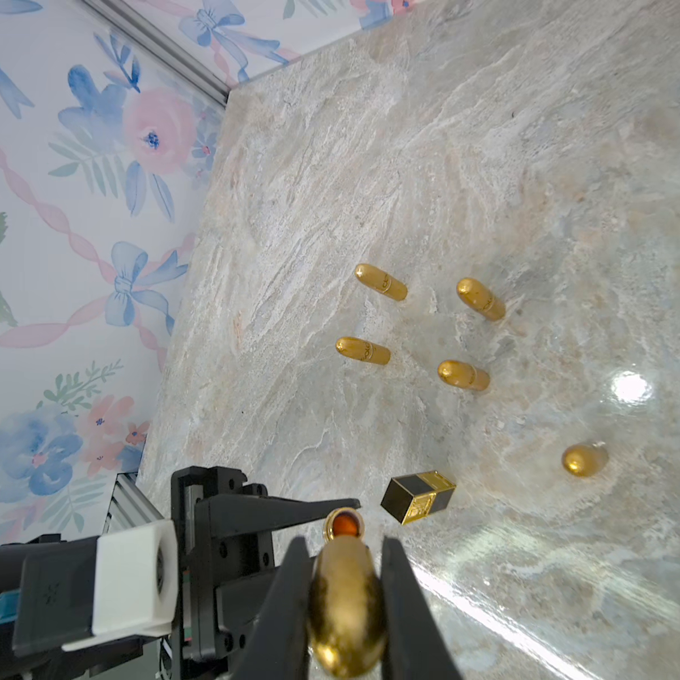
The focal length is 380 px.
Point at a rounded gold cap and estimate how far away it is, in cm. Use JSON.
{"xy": [347, 600], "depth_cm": 7.3}
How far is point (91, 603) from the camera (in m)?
0.129
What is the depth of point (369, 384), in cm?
40.4
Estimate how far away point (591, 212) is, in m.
0.299
